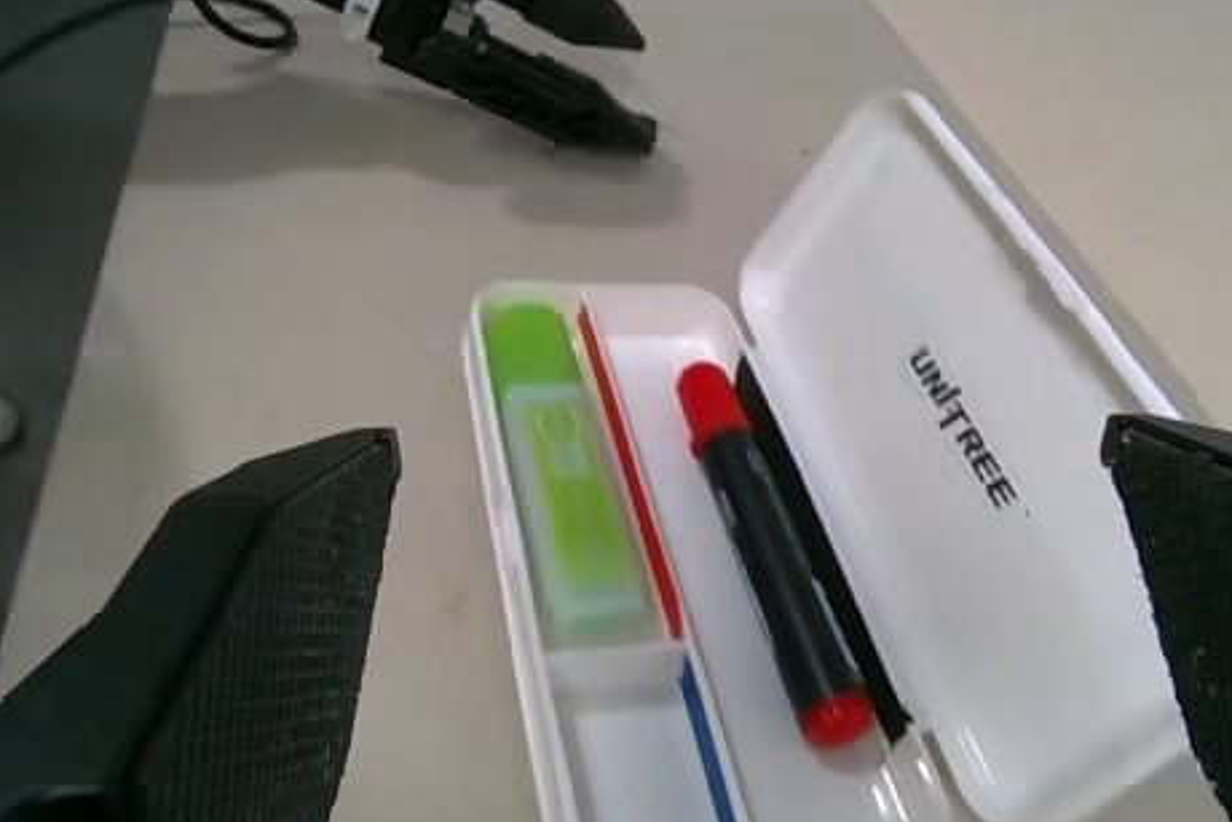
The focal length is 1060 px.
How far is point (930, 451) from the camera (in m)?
0.273
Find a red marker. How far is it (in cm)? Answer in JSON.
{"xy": [823, 681], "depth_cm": 23.9}
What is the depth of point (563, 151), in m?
0.426
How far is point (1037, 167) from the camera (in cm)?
51.8
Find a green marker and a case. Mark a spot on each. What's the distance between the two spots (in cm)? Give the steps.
Green marker: at (585, 560), depth ~ 26.2 cm
Case: at (936, 360), depth ~ 27.6 cm
Offset in the image plane ~ 10.3 cm
Depth offset = 27.6 - 26.2 = 1.4 cm
Total distance = sqrt(offset in the image plane**2 + depth offset**2) = sqrt(10.3**2 + 1.4**2) = 10.4 cm
